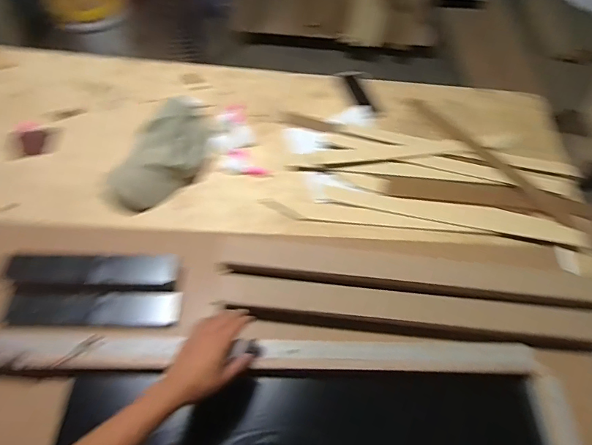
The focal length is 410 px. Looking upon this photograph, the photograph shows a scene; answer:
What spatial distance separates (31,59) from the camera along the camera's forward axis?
134.7 centimetres

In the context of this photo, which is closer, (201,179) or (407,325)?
(407,325)

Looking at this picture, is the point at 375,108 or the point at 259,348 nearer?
the point at 259,348

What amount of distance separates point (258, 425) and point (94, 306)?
1.215 ft

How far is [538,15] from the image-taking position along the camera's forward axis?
219.4cm

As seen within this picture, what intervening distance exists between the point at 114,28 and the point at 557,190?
98.20 inches

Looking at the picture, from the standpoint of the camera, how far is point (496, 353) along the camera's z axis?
0.708m

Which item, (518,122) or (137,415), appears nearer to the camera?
(137,415)

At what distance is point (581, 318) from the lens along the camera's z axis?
71.0cm

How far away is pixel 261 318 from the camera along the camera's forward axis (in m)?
0.761

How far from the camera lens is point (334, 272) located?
2.668 ft

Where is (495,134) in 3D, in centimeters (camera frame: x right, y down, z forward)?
(51.4, -22.6, 103.8)

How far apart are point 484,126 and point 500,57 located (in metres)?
1.653

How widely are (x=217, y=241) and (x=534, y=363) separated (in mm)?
610

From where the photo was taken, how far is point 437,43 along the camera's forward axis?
8.434 feet

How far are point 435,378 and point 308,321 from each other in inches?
10.35

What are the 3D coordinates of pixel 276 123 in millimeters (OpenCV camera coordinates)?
(-48, -250, 1039)

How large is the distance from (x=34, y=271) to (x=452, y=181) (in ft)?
2.906

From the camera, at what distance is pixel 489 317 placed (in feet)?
2.449

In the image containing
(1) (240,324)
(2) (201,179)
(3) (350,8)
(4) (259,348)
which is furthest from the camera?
(3) (350,8)

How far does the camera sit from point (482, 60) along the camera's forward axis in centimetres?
243.7

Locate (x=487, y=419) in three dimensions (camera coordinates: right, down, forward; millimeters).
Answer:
(335, 344, 702)

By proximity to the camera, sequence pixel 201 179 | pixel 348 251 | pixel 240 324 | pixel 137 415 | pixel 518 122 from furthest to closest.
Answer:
1. pixel 518 122
2. pixel 201 179
3. pixel 348 251
4. pixel 240 324
5. pixel 137 415
